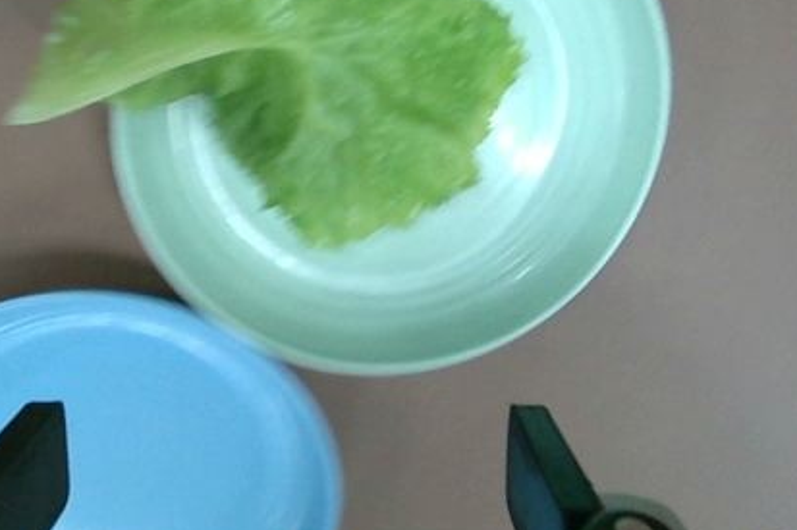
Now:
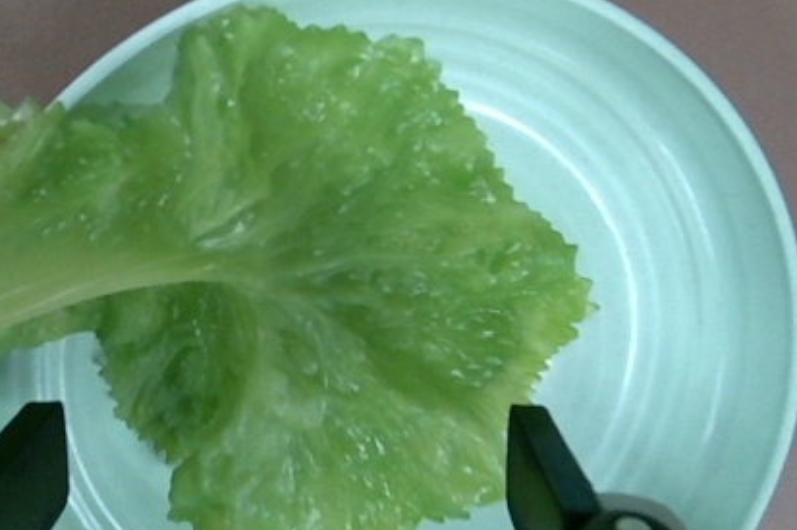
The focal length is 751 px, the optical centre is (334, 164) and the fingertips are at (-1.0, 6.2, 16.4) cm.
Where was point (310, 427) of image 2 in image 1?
[344, 138]
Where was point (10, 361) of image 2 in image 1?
[159, 113]
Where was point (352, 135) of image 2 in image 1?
out of view
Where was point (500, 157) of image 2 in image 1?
out of view
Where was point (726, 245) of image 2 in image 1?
[614, 12]
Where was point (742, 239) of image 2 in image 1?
[623, 8]
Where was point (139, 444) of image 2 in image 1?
[241, 171]
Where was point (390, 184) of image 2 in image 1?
out of view
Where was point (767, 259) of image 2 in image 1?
[640, 21]
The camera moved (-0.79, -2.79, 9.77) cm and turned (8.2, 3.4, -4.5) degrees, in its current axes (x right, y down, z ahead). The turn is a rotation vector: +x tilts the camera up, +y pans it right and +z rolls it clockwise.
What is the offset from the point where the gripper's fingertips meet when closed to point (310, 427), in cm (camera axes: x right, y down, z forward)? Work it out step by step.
Match in image 1: (344, 138)
Lens distortion: small
With the camera's turn undone = (344, 138) rotated by (-8.2, -3.4, 4.5) degrees = (297, 245)
Shift in y = 245 - 427 = -182 px
Pixels from centre = 245 - 164 = 81 px
Depth = (focal length · move down - pixels from centre · move ahead) / shift = (751 · (-2.79) - 81 · 9.77) / (-182) = (-2095.29 - 791.37) / (-182) = -2886.66 / (-182) = 15.9 cm
Right of the camera = (x - centre x) · depth / focal length = (310 - 334) · 15.9 / 751 = -0.5 cm
Down from the camera = (y - centre y) · depth / focal length = (427 - 164) · 15.9 / 751 = 5.6 cm
From the fingertips = (right, down, depth) - fingertips = (-0.5, 5.6, 15.9) - (-1.0, 6.2, 16.4) = (0.5, -0.6, -0.5) cm
Would closing now pinch that exact spot? yes
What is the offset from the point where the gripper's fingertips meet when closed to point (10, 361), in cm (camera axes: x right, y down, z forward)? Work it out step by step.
Match in image 1: (159, 113)
Lens distortion: small
With the camera's turn undone = (159, 113) rotated by (-8.2, -3.4, 4.5) degrees = (112, 205)
Shift in y = 205 - 361 = -156 px
Pixels from centre = 205 - 164 = 41 px
Depth = (focal length · move down - pixels from centre · move ahead) / shift = (751 · (-2.79) - 41 · 9.77) / (-156) = (-2095.29 - 400.57) / (-156) = -2495.86 / (-156) = 16.0 cm
Right of the camera = (x - centre x) · depth / focal length = (10 - 334) · 16.0 / 751 = -6.9 cm
Down from the camera = (y - centre y) · depth / focal length = (361 - 164) · 16.0 / 751 = 4.2 cm
From the fingertips = (right, down, depth) - fingertips = (-6.9, 4.2, 16.0) - (-1.0, 6.2, 16.4) = (-5.9, -2.0, -0.4) cm
Would closing now pinch that exact spot? no
